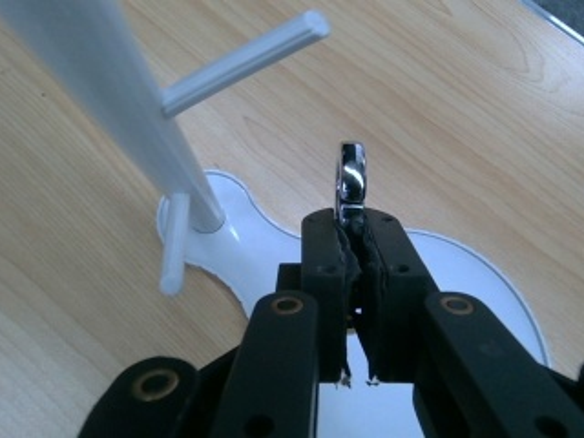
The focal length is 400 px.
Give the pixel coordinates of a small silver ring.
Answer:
(351, 179)

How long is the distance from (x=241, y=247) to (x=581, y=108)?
257 mm

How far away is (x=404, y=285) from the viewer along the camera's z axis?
0.077 m

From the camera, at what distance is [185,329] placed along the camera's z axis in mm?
233

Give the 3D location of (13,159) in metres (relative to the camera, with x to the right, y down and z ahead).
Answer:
(-0.174, -0.037, 0.257)

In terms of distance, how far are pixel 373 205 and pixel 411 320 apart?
179mm

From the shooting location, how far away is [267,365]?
0.058 m

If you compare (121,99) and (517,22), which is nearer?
(121,99)

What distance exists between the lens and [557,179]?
258 mm

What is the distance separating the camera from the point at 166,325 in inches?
9.18

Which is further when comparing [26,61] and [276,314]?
[26,61]

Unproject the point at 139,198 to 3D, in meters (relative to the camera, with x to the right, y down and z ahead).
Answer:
(-0.094, -0.013, 0.251)

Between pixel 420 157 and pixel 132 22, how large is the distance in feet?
0.727

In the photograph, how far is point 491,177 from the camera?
0.257 m

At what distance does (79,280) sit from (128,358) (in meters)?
0.055

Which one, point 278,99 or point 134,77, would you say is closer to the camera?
point 134,77

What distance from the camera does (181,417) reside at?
0.171ft

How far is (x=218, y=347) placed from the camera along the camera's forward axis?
230 mm
